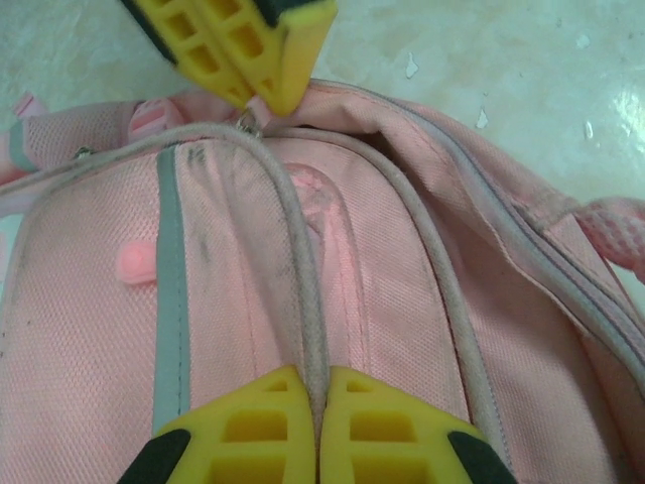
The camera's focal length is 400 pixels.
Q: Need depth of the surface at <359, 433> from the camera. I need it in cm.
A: Around 7.1 cm.
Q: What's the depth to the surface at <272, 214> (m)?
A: Around 0.101 m.
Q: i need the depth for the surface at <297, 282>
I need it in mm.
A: Around 90 mm.
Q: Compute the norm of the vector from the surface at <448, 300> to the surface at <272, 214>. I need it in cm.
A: Around 5.0 cm.
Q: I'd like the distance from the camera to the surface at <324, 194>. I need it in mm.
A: Around 119 mm.
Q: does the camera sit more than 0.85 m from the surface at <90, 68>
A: No.
